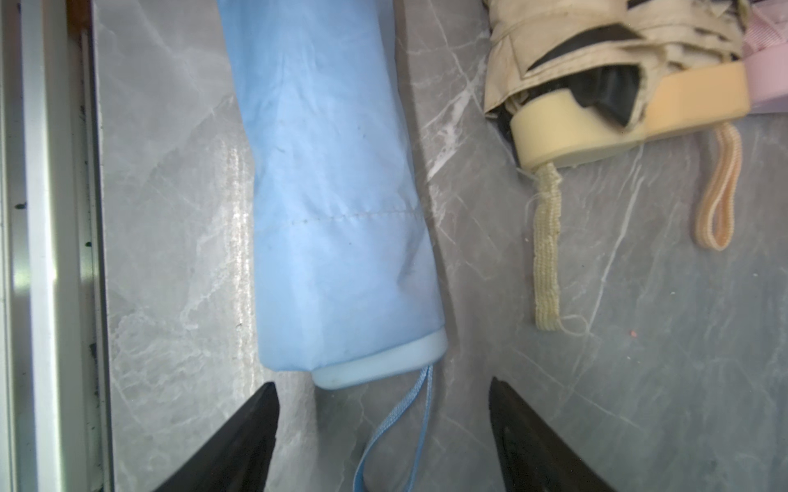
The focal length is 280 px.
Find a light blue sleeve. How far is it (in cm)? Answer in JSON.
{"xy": [346, 279], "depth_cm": 9.0}
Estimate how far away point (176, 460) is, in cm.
11.8
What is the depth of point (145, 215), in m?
0.125
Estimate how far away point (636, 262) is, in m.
0.146
